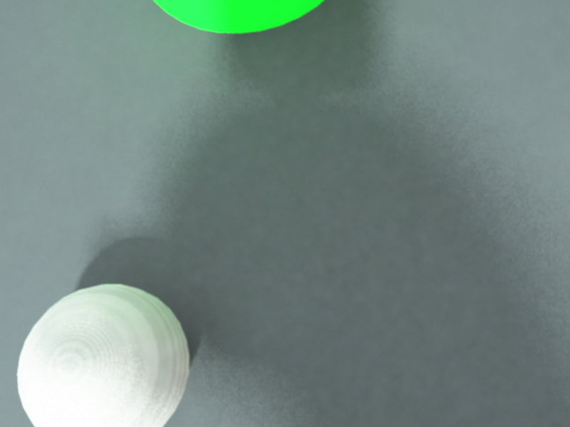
Query: The ball at column 104, row 362 and the spot at column 144, row 68: how much farther off is the second one?
Result: Approx. 7.0 cm
Query: how far away is the spot at column 31, row 18 from the camera in this shot
Result: Approx. 19.5 cm
Query: Does the spot at column 439, row 301 lie beyond 11 cm of the camera?
Result: Yes
